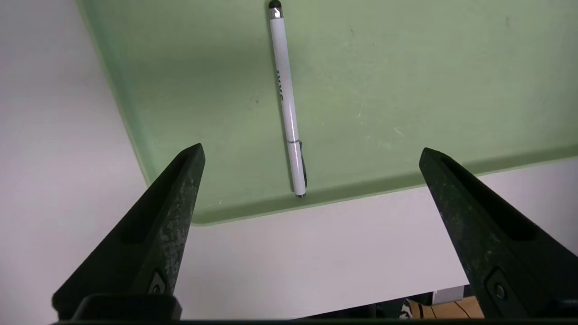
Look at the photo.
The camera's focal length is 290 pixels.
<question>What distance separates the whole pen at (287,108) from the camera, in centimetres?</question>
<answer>20.8 cm</answer>
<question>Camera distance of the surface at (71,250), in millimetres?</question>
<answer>240 mm</answer>
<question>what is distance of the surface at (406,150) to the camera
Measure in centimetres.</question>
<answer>23.7 cm</answer>
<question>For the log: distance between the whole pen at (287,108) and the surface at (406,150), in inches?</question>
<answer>4.1 in</answer>
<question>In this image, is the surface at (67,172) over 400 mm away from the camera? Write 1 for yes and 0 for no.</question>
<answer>0</answer>
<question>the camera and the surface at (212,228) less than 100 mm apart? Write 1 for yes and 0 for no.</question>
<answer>0</answer>
